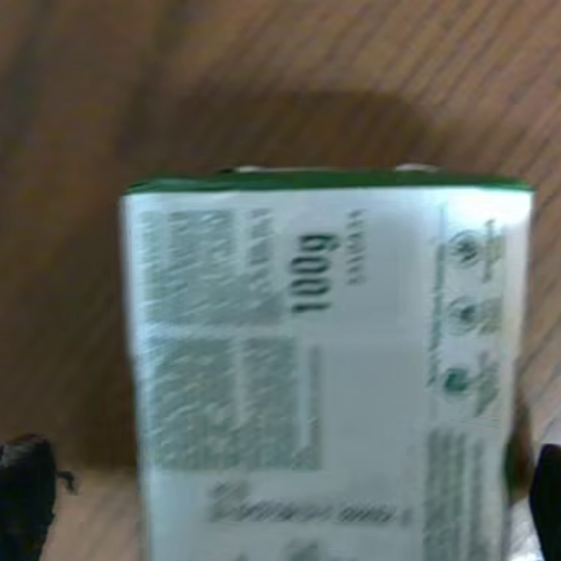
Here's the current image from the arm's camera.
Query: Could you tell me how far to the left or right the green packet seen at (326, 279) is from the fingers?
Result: 0.5 centimetres to the right.
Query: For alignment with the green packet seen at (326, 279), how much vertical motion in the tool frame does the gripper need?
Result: 4.4 centimetres up.
